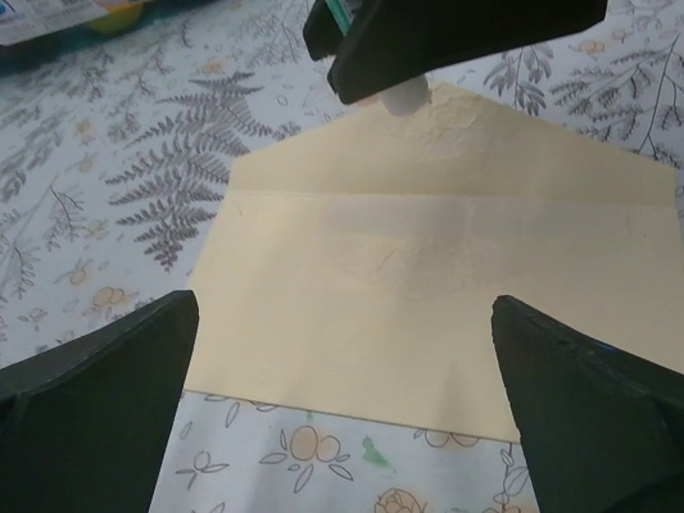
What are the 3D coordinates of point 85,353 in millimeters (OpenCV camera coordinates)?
(-48, 18, 95)

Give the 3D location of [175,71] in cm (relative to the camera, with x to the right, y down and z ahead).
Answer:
(-12.0, -13.3, 35.8)

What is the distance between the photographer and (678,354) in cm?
18.5

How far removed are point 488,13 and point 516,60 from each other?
0.17 meters

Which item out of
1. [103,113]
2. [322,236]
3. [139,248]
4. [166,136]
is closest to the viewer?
[322,236]

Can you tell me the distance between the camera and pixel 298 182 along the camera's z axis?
26.7 cm

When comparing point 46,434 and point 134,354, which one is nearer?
point 46,434

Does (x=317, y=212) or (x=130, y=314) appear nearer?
(x=130, y=314)

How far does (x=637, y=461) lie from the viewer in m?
0.07

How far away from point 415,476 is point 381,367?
0.04 m

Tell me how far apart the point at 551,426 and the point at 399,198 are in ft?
0.52

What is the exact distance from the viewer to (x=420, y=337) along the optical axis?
209 mm

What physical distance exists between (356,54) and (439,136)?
114 millimetres

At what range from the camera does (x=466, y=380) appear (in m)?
0.20

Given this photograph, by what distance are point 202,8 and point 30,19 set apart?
0.12 meters

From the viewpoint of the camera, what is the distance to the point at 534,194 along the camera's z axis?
23.4 centimetres

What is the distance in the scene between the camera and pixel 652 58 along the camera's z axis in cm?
27.2

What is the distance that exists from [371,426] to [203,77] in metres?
0.27

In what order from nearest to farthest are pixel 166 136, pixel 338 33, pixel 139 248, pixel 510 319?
pixel 510 319 < pixel 338 33 < pixel 139 248 < pixel 166 136

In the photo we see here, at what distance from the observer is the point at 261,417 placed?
20.5 cm

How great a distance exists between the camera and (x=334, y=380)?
207 mm

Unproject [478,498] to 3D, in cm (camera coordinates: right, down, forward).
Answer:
(4.7, 8.3, 17.3)

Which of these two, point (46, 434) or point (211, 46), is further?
point (211, 46)
